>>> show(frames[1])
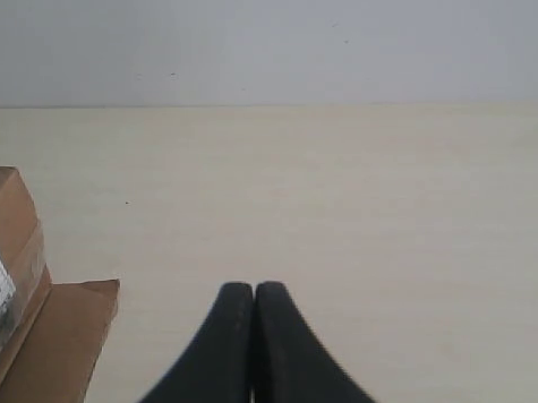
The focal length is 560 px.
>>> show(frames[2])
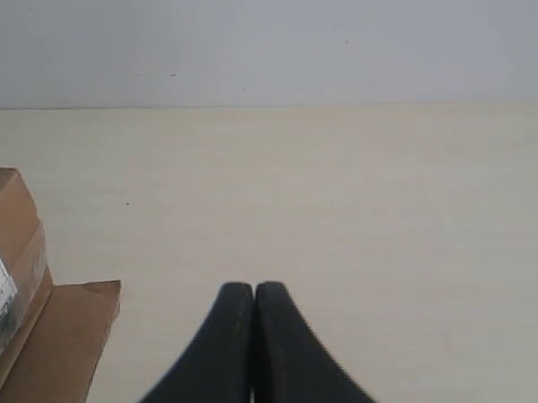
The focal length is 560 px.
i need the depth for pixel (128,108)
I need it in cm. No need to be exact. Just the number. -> 69
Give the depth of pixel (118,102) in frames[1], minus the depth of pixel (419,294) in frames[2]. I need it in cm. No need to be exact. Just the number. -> 28
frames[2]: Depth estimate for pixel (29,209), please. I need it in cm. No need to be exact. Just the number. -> 37
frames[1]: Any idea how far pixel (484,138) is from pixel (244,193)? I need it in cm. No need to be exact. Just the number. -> 28
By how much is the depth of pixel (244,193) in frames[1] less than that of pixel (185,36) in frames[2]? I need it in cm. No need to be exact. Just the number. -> 11
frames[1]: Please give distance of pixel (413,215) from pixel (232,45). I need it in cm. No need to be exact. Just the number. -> 30
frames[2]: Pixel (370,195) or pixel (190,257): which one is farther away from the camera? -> pixel (370,195)
